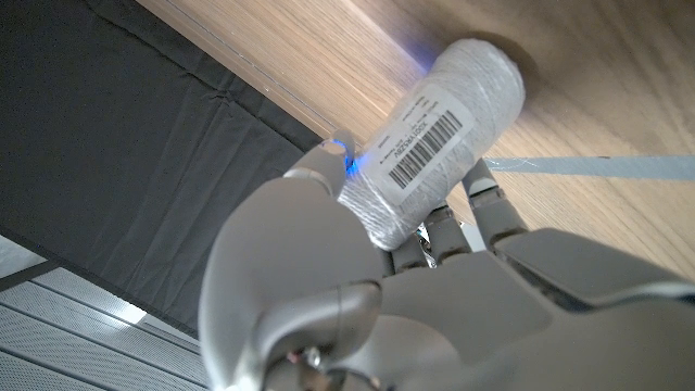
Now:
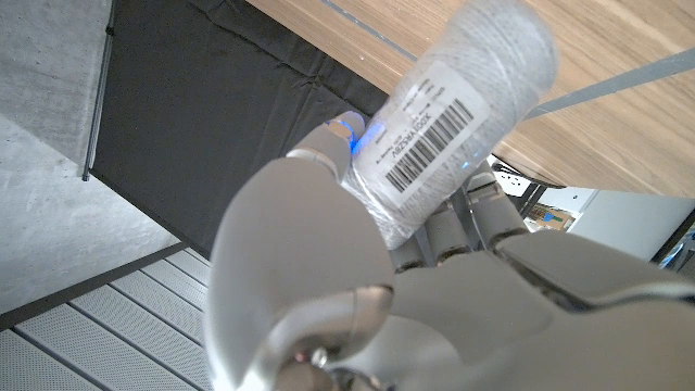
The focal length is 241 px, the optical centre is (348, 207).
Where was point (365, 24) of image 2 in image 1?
[261, 69]
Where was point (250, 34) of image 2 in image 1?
[147, 36]
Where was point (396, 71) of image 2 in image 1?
[297, 107]
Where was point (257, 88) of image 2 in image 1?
[158, 95]
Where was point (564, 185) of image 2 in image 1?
hidden
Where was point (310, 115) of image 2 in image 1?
[220, 129]
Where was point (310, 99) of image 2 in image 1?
[220, 113]
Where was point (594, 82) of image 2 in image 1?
hidden
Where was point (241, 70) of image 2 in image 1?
[137, 72]
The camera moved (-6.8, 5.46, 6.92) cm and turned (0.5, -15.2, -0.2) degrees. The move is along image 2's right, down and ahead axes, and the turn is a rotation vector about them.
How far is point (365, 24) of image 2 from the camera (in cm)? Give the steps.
Match in image 1: (261, 69)
Lens distortion: small, but non-square pixels can throw off triangulation
Estimated depth ≈ 41.7 cm
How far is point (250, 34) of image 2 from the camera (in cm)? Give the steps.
Match in image 1: (147, 36)
Lens distortion: small, but non-square pixels can throw off triangulation
Estimated depth ≈ 78.9 cm
